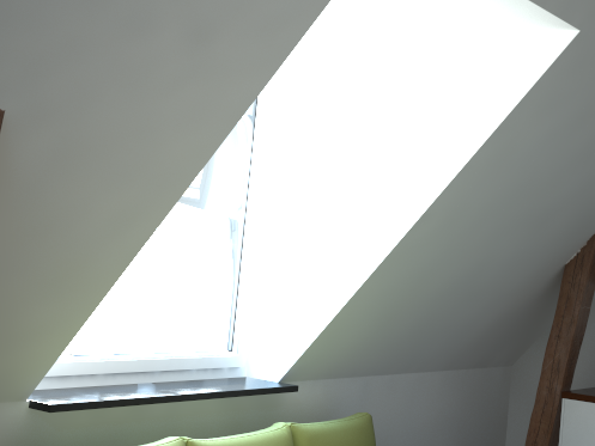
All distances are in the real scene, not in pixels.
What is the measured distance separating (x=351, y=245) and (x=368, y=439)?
948mm

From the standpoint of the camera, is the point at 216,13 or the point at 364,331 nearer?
the point at 216,13

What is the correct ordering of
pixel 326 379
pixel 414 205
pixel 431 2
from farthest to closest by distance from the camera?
pixel 326 379, pixel 414 205, pixel 431 2

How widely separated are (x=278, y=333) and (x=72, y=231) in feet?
6.18

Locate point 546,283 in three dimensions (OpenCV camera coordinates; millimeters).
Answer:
(1487, 367, 6253)

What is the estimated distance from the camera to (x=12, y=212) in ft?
10.4

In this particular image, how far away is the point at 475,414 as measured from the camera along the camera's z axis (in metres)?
6.66

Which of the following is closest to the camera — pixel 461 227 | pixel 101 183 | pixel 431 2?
pixel 101 183

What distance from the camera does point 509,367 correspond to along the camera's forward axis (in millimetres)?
6998

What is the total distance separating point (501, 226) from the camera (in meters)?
5.25

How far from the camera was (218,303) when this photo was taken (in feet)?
89.4

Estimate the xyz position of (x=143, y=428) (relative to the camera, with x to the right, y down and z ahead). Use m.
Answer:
(-0.62, 0.83, 4.42)

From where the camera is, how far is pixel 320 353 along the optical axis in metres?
5.12

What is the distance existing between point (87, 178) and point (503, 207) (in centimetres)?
246

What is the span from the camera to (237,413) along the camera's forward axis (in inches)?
192

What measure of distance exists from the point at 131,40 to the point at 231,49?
1.18ft

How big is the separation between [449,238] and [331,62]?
3.32ft

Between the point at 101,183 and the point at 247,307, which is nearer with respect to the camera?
the point at 101,183

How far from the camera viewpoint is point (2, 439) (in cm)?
390

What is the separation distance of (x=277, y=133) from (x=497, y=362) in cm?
249

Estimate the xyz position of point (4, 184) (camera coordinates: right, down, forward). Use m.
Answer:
(-0.82, -0.11, 3.08)

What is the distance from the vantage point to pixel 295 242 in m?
5.09

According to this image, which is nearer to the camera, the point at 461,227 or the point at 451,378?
the point at 461,227
